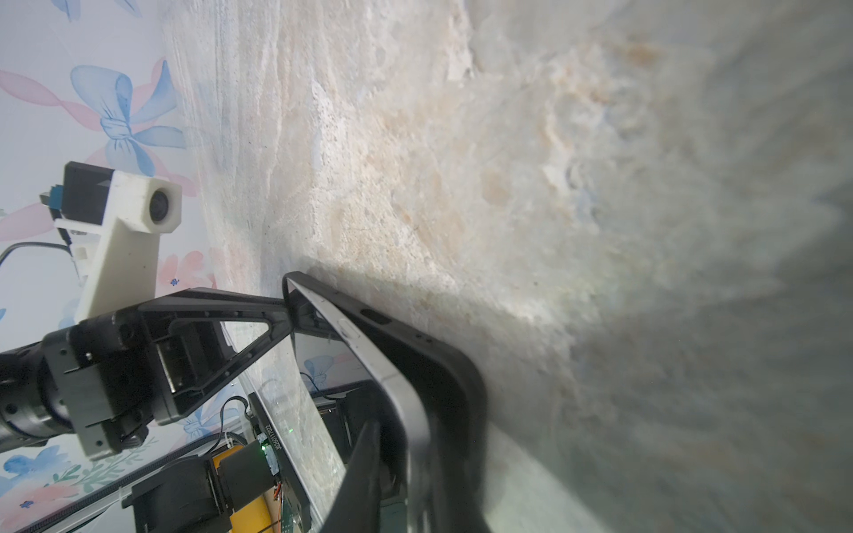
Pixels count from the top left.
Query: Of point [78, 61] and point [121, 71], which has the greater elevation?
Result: point [78, 61]
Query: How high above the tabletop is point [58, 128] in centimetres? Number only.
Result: 13.0
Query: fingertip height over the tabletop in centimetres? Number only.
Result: 2.5
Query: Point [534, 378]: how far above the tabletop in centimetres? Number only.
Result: 0.0
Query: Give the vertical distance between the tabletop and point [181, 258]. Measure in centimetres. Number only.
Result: 3.6
